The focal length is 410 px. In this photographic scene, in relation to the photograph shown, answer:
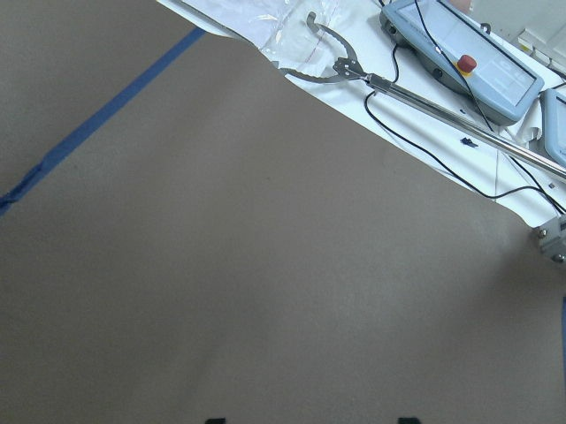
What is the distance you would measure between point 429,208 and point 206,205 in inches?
7.82

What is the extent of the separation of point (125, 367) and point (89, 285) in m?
0.049

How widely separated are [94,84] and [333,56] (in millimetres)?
415

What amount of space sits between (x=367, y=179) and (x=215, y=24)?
359 millimetres

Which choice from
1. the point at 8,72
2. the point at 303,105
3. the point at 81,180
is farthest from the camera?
the point at 303,105

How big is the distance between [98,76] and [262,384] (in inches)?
9.72

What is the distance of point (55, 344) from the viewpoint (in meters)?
0.205

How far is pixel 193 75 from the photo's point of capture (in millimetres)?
343

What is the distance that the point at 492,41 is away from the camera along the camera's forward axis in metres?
0.800

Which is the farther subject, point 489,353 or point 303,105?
point 303,105

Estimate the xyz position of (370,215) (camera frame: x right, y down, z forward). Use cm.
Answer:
(7.1, 0.1, 33.3)

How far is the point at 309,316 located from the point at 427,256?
0.123 meters

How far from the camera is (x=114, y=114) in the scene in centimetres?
29.3

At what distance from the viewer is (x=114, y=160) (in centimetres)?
27.3

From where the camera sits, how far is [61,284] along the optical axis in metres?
0.221

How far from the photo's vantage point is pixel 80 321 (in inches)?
8.47

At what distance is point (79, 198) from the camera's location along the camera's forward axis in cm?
25.0

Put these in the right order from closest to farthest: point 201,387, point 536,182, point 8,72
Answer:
point 201,387, point 8,72, point 536,182

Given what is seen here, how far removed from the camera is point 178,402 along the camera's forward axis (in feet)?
0.696

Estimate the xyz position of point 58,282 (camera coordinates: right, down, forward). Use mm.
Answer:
(-121, 37, 221)

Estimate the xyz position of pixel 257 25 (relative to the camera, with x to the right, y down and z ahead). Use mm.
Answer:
(-37, -274, 595)

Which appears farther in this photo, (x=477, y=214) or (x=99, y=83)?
(x=477, y=214)

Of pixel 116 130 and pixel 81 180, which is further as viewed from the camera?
pixel 116 130
